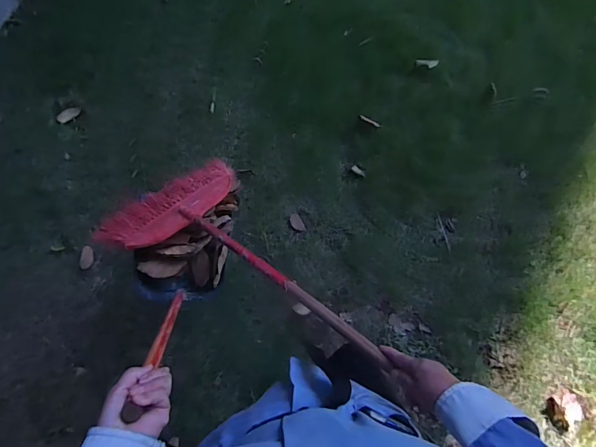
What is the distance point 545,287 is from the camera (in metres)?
1.391

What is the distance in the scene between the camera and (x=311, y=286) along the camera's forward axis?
1.411 metres

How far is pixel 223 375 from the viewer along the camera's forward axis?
129.4cm

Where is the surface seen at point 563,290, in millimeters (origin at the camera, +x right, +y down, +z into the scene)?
(945, 239, 1389)

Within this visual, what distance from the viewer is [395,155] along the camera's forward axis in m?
1.555

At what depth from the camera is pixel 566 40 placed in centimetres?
177.0

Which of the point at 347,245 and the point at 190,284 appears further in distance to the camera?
the point at 347,245

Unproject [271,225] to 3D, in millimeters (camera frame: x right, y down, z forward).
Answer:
(-100, 7, 1477)

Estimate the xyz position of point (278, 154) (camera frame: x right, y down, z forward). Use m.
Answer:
(-0.081, -0.281, 1.592)

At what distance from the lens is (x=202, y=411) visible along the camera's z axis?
4.086 ft

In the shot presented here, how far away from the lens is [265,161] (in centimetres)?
157.8

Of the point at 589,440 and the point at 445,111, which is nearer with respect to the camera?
the point at 589,440

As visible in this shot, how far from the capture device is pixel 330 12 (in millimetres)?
1774

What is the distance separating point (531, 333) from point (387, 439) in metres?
1.288

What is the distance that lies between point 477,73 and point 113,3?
176.1cm

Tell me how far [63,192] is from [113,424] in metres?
1.403

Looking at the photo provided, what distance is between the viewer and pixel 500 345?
1347 mm

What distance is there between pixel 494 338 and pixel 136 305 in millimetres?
1243

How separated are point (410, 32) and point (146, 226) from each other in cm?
156.3

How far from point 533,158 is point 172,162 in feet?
4.695

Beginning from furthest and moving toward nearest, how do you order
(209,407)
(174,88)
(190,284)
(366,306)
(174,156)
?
(174,88) → (174,156) → (366,306) → (209,407) → (190,284)

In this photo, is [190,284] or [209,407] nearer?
[190,284]

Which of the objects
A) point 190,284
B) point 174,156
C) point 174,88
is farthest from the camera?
point 174,88
